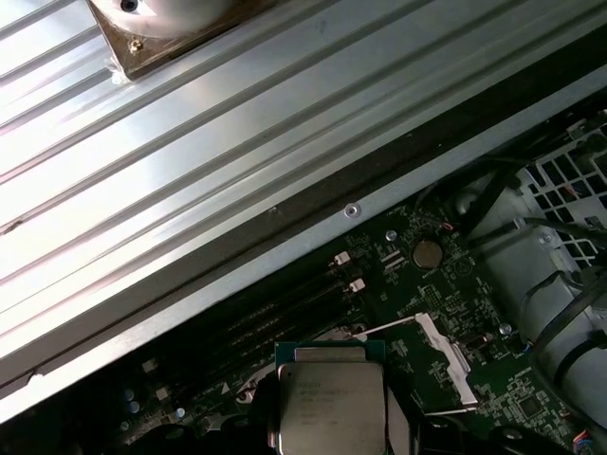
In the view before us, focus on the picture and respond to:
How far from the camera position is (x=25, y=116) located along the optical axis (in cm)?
30.8

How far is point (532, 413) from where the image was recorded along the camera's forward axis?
25.1cm

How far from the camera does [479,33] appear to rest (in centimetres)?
29.3

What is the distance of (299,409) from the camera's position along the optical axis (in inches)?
5.74

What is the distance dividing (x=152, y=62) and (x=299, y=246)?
0.852 ft

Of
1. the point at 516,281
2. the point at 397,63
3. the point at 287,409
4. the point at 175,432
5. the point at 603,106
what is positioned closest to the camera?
the point at 175,432

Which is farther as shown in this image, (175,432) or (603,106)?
(603,106)

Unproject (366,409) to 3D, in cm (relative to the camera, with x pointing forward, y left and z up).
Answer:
(14.5, -2.5, -6.8)

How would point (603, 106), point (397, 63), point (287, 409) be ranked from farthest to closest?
point (397, 63)
point (603, 106)
point (287, 409)

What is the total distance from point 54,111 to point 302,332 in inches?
10.61

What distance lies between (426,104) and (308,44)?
10.5cm

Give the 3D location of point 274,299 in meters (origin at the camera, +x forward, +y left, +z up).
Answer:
(0.265, 0.019, -0.046)

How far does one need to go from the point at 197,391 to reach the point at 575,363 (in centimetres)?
26.4

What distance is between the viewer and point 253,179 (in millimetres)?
291

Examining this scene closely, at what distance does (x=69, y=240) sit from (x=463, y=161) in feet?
0.97

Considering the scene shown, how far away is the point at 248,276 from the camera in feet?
0.40

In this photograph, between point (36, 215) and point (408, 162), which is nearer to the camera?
point (408, 162)

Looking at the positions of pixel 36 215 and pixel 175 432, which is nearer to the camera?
pixel 175 432

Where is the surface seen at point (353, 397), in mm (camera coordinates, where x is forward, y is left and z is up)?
(146, -20, -64)

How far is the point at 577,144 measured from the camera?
21.5 centimetres

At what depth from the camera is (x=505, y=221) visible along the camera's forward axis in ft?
0.93

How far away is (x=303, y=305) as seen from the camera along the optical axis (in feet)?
0.86

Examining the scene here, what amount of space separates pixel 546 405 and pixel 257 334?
20.2 cm
